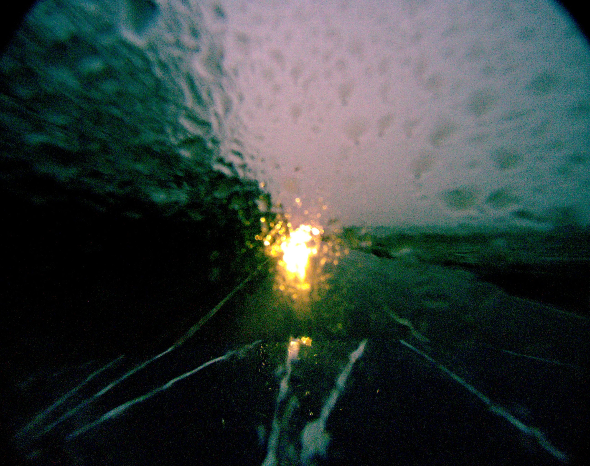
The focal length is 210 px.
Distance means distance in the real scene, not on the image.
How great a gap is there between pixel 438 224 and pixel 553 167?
934 centimetres

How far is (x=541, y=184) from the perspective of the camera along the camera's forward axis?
7.68 m

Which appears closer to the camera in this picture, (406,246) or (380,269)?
(380,269)

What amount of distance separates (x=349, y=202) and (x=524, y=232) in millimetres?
9968

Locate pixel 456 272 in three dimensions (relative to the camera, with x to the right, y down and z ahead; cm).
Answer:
(787, 179, 1015)

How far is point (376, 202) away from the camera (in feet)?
8.19

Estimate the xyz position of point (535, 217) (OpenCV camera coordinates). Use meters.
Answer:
(9.10, -0.69, 7.88)

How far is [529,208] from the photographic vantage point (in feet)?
26.2

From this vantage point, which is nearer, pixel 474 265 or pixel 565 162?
pixel 565 162

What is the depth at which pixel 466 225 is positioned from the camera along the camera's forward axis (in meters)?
2.13

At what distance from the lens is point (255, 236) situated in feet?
120

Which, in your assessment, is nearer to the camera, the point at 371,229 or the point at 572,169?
the point at 371,229

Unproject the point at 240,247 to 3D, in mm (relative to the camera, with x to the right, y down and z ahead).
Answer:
(-7183, 1562, 26603)

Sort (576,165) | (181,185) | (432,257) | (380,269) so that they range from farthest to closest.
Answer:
(432,257) → (380,269) → (181,185) → (576,165)

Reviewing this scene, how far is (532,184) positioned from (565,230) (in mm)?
1928

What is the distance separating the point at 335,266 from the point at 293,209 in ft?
26.6

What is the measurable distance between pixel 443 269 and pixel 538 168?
223 inches

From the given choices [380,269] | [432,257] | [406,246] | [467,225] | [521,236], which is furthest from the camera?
[406,246]

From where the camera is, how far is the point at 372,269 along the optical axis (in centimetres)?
944

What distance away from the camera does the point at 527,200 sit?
26.4 ft

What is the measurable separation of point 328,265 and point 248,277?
4.25m

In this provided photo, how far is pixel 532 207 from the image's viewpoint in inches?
312

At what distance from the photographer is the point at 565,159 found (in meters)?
7.12
